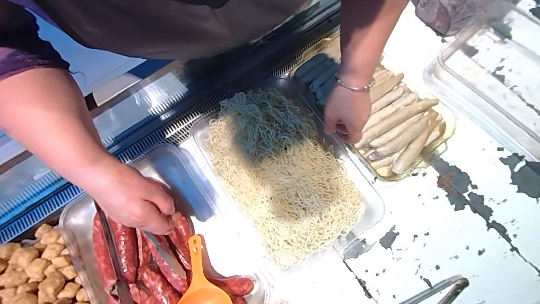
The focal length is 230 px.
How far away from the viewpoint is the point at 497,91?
1.928ft

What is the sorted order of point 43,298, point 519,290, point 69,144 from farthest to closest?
point 519,290
point 43,298
point 69,144

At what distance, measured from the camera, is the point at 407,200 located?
534 mm

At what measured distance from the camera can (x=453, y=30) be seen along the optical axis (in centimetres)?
62.3

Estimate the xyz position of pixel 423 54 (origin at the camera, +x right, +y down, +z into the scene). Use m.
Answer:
(0.437, -0.276, 0.651)

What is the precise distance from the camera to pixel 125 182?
31.0 cm

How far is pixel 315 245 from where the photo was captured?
0.479 m

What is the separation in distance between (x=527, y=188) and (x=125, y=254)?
0.903 meters

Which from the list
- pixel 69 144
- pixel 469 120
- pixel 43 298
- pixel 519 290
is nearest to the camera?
pixel 69 144

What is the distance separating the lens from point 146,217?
1.050 ft

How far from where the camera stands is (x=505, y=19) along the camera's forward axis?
63.2cm

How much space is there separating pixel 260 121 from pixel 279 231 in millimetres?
226

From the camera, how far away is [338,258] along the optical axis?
0.506 meters

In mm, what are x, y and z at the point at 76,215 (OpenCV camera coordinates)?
(-432, 142, 511)

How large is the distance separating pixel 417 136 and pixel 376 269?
312 mm

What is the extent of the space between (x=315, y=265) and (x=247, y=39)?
0.470m

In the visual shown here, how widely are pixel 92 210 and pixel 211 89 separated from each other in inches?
15.84

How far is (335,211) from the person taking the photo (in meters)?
0.471

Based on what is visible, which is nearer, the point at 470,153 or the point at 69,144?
the point at 69,144

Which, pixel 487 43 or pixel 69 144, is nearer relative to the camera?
pixel 69 144

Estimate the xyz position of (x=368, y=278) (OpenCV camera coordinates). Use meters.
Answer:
(0.212, 0.272, 0.493)

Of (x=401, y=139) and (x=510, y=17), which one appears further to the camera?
(x=510, y=17)

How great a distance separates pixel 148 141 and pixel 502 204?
2.700ft
